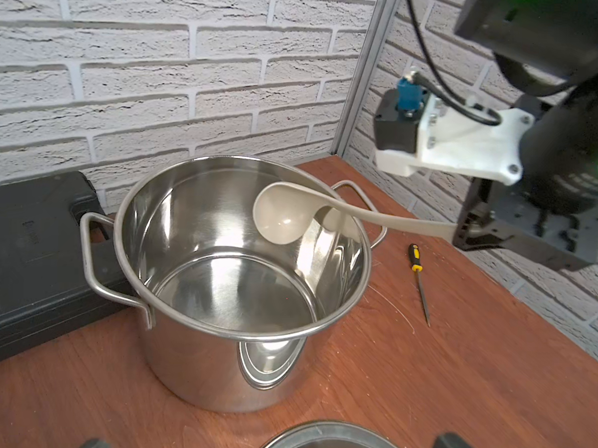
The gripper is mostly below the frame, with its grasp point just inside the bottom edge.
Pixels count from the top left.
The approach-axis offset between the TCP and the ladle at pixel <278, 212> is 36.7 cm.
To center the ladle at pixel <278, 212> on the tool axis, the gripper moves 0.4 cm right and 6.7 cm down.
